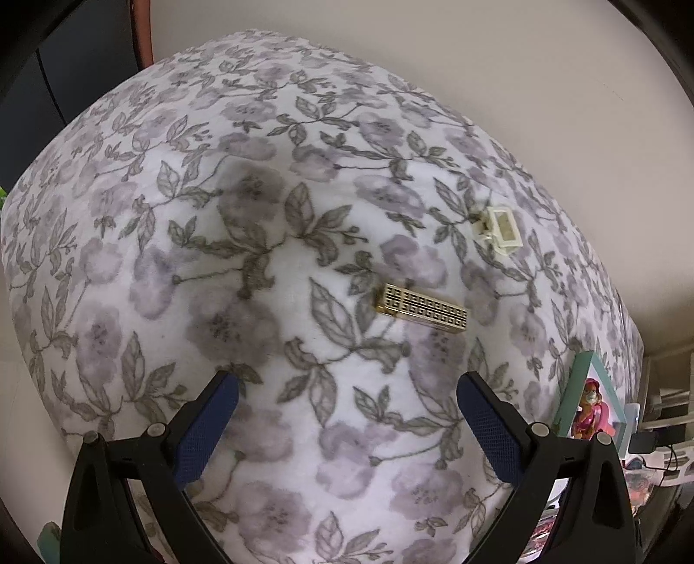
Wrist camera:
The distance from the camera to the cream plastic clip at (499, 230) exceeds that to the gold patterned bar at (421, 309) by 1.8 inches.
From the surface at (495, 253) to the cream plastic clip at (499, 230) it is 1.1 inches.
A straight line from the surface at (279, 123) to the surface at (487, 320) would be 12.3 inches long.
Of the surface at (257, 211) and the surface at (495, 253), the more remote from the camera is the surface at (495, 253).
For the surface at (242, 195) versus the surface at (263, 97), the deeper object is the surface at (263, 97).
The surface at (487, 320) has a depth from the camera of 9.2 inches.
